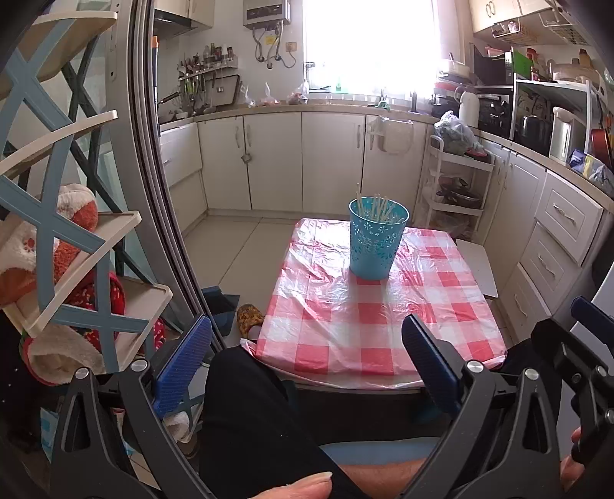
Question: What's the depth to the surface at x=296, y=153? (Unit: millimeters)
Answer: 1353

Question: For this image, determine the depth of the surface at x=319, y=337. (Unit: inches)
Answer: 15.6

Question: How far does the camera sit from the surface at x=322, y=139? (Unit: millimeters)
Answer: 1274

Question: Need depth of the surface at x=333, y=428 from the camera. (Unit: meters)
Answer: 0.579

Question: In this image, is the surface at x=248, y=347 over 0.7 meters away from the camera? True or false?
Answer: false

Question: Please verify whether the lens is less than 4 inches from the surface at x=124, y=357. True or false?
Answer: false

